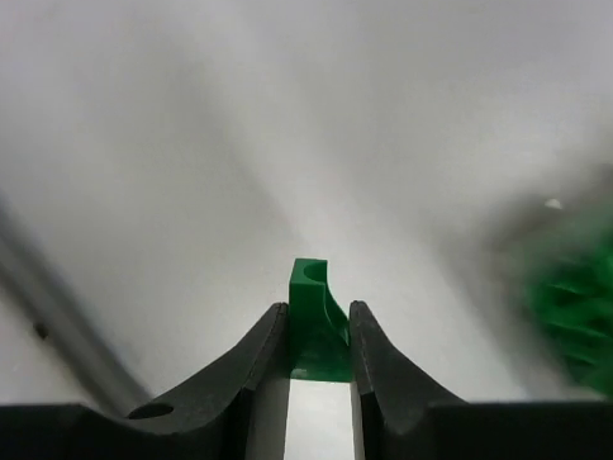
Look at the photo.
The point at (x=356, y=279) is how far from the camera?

23 cm

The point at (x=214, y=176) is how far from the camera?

23 cm

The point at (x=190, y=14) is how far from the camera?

22 cm

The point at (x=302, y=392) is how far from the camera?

8 cm

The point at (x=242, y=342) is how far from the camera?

11 cm

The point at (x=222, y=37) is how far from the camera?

22 cm

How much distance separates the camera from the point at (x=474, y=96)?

21 cm

